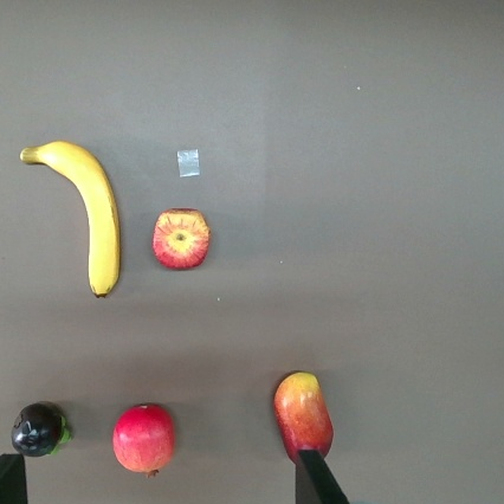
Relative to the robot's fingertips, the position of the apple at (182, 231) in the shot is higher.
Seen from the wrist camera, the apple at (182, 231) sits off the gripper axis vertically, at 9.5cm up.
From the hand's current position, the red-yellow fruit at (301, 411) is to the right.
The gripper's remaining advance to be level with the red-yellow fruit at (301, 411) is 36.9cm.
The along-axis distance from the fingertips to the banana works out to 36.5cm.
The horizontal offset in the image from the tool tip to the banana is 13.2cm to the left.
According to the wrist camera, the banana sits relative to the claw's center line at 17.7cm up.
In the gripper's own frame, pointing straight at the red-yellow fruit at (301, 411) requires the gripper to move down.
